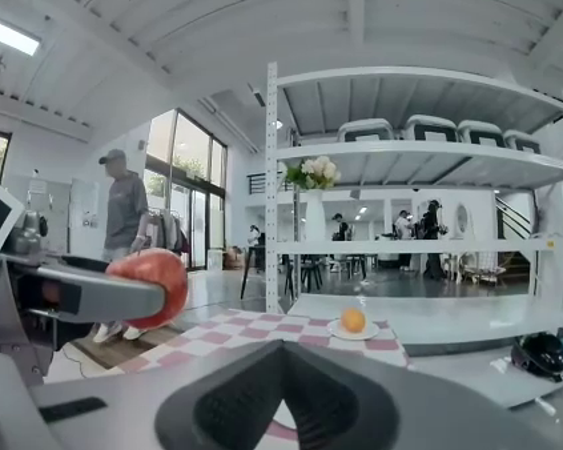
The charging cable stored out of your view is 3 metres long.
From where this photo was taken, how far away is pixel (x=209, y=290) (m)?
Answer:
about 3.043 meters
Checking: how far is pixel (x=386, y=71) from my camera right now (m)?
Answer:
about 0.786 meters
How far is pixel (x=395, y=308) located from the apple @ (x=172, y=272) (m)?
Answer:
about 1.230 meters
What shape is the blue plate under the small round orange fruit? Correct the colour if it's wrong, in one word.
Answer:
White
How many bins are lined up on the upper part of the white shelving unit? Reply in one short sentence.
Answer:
There are four bins lined up there.
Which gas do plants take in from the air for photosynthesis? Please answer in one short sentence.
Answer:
Plants take in carbon dioxide for photosynthesis.
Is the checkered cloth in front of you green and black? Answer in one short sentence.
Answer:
No, it is pink and white.
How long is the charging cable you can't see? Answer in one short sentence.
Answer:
The charging cable is 3 metres long.
